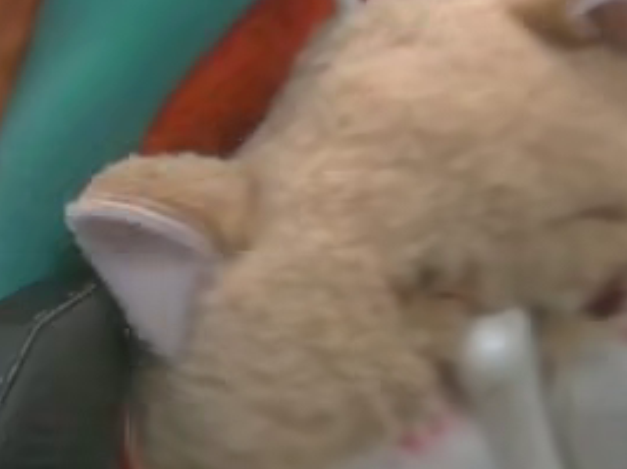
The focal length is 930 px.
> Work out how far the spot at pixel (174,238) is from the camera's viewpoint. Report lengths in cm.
I'd estimate 8.2 cm.
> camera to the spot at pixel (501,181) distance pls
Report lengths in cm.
Approximately 8.0 cm.
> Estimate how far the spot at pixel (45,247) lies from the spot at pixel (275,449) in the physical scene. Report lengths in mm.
Approximately 32 mm.
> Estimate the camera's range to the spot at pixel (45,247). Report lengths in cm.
Estimated at 9.3 cm.
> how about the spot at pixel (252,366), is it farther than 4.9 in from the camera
No
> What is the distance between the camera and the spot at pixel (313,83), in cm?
It's about 8.9 cm away.
